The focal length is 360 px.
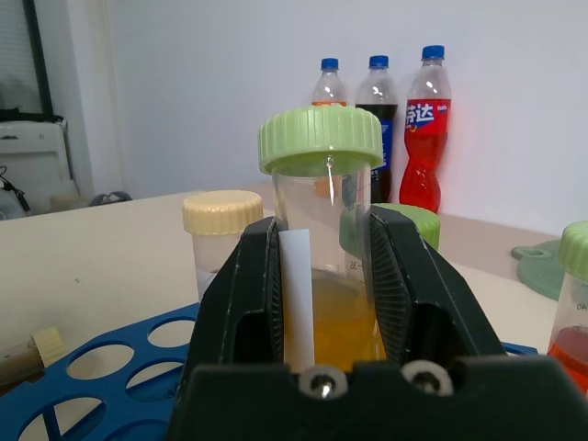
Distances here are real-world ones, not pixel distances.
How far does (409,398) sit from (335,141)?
0.052m

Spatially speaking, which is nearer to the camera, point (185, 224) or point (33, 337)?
point (185, 224)

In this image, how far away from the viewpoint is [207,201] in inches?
6.02

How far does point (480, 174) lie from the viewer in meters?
0.536

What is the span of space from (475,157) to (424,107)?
106mm

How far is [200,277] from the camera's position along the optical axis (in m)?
0.160

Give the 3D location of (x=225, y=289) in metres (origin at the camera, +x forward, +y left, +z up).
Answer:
(0.071, 0.013, -0.013)

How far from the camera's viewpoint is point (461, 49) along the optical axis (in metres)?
0.517

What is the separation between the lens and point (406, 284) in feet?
0.224

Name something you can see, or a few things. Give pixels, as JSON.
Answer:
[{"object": "yellow test tube", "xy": [323, 267]}]

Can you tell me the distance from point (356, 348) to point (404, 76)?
22.90 inches

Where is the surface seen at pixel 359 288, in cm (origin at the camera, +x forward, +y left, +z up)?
(8.9, -1.7, -1.7)

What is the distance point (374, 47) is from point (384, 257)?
61.6 cm

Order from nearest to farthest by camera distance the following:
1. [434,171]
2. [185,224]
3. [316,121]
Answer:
[316,121], [185,224], [434,171]

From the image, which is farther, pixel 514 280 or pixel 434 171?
pixel 434 171

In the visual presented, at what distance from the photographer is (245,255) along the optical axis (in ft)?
0.264

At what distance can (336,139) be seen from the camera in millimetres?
81

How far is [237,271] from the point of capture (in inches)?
2.98
